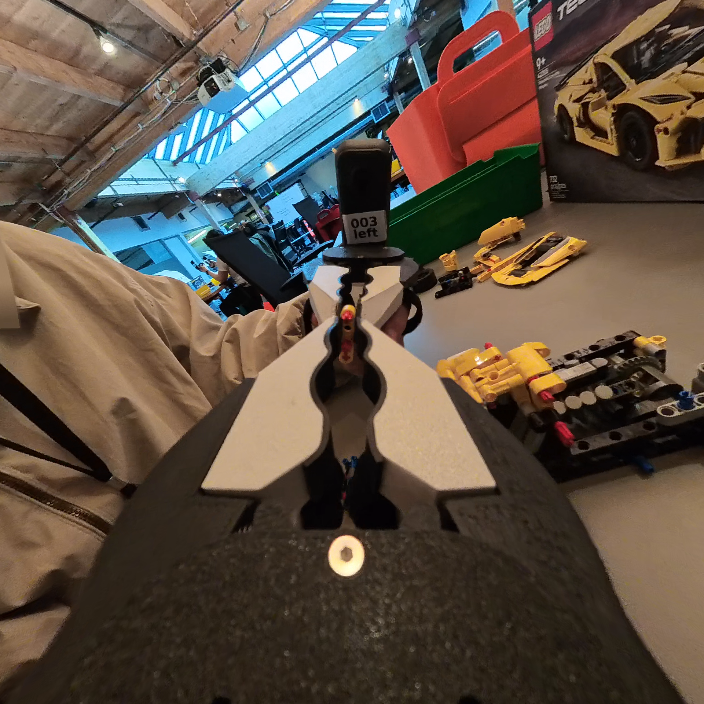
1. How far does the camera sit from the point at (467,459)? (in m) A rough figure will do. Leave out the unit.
0.07
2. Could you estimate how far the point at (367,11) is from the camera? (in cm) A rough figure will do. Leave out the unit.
484
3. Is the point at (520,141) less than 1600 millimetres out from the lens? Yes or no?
Yes
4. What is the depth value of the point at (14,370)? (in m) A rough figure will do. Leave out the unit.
0.27
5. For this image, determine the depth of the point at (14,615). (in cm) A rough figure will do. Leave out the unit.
23
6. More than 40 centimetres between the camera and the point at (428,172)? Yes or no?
Yes
